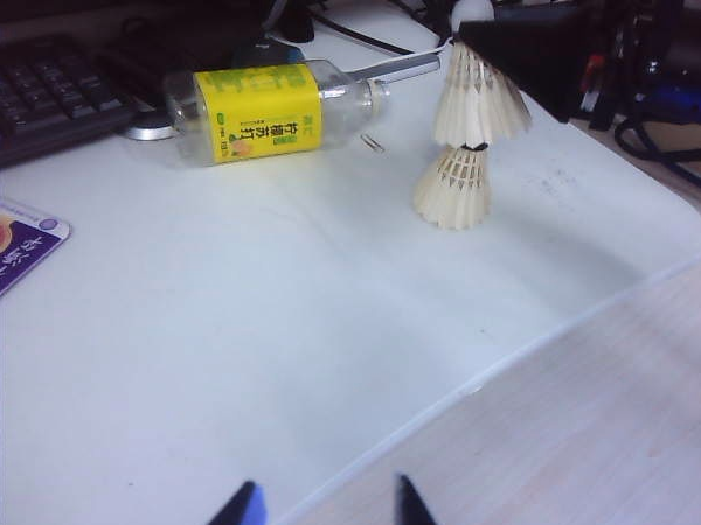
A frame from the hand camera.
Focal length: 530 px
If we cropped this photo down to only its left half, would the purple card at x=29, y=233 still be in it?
yes

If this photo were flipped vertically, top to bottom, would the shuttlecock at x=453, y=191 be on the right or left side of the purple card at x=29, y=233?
right

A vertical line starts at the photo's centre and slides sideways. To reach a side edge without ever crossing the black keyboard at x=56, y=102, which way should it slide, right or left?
right

